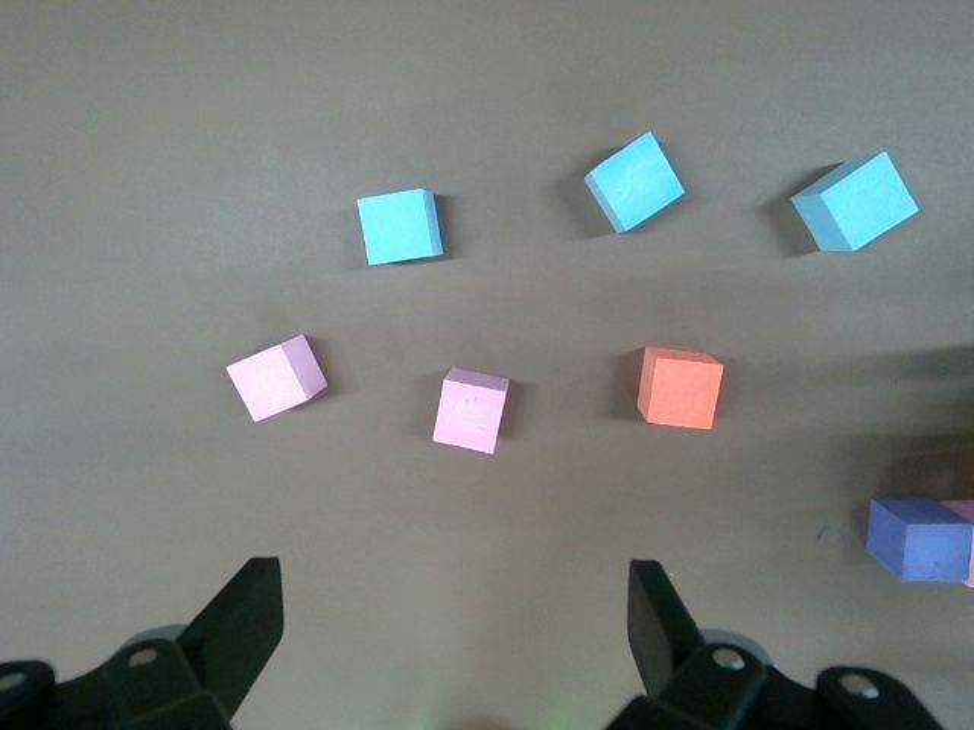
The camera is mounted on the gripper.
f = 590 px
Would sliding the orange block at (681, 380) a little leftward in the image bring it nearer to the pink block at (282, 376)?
Yes
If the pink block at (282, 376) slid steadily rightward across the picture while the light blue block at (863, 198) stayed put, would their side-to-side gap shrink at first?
Yes
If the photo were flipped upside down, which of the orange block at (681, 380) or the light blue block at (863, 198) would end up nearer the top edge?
The orange block
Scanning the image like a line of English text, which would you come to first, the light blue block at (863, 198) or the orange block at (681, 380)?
The orange block
